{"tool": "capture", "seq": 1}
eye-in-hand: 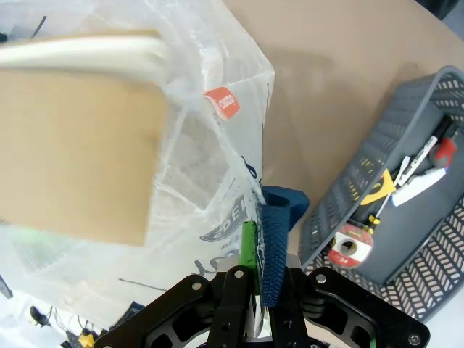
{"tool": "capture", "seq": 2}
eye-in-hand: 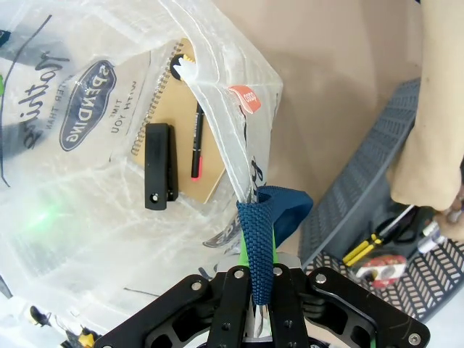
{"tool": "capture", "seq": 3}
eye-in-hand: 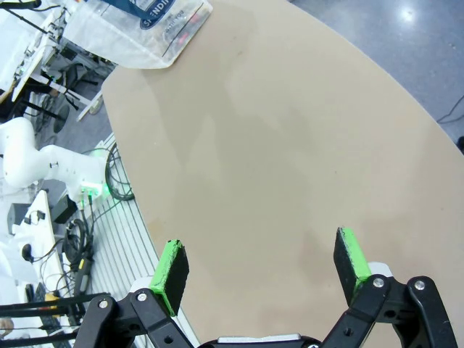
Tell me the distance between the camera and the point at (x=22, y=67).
The distance from the camera to the point at (x=22, y=67) is 169.6 centimeters.
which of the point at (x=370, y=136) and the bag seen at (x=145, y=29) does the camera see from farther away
Between the point at (x=370, y=136) and the bag seen at (x=145, y=29), the one lying at greater depth is the bag seen at (x=145, y=29).
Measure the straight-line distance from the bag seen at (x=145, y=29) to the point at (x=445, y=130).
Measured point to point, the bag seen at (x=145, y=29) and the point at (x=445, y=130) are 143.3 centimeters apart.
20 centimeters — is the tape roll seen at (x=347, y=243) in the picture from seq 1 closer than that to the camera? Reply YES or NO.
NO
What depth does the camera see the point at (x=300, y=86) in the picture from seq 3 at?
The point at (x=300, y=86) in the picture from seq 3 appears at a camera distance of 48.8 centimeters.
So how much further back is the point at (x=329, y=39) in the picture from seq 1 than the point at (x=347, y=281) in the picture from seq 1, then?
The additional distance from the camera to the point at (x=329, y=39) in the picture from seq 1, beyond the point at (x=347, y=281) in the picture from seq 1, is 21.2 centimeters.
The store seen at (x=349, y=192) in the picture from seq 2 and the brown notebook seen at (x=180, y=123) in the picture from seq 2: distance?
The real-world distance between the store seen at (x=349, y=192) in the picture from seq 2 and the brown notebook seen at (x=180, y=123) in the picture from seq 2 is approximately 25.0 centimeters.
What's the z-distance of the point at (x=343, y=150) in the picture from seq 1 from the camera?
The point at (x=343, y=150) in the picture from seq 1 is at a depth of 35.2 centimeters.
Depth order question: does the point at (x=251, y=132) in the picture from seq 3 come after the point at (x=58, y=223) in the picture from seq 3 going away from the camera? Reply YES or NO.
NO
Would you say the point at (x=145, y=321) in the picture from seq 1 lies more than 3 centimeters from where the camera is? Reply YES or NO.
YES
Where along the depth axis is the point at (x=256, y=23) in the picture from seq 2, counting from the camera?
The point at (x=256, y=23) in the picture from seq 2 lies at roughly 32.0 centimeters from the camera.
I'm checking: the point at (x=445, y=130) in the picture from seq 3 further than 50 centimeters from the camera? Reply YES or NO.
YES
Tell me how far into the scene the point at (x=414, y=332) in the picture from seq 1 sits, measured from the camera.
The point at (x=414, y=332) in the picture from seq 1 appears at a camera distance of 6.4 centimeters.
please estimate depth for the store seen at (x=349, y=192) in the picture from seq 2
Looking through the camera, the store seen at (x=349, y=192) in the picture from seq 2 is about 28.2 centimeters away.
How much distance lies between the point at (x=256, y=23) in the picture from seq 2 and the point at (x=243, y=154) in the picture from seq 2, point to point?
The 3D distance between the point at (x=256, y=23) in the picture from seq 2 and the point at (x=243, y=154) in the picture from seq 2 comes to 28.7 centimeters.
